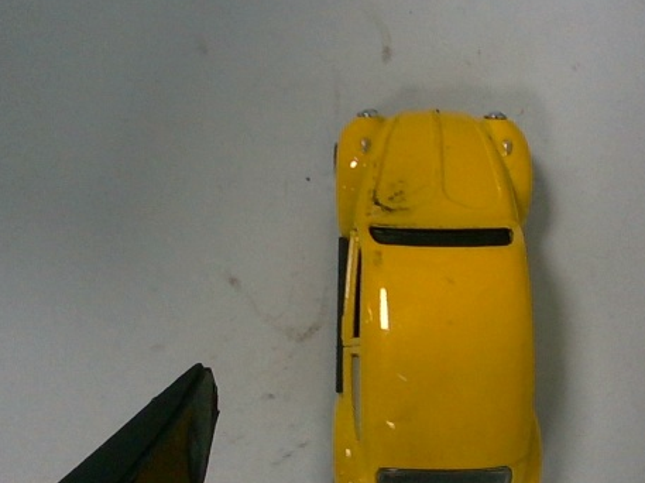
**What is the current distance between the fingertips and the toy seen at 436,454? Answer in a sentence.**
That's about 21 millimetres.

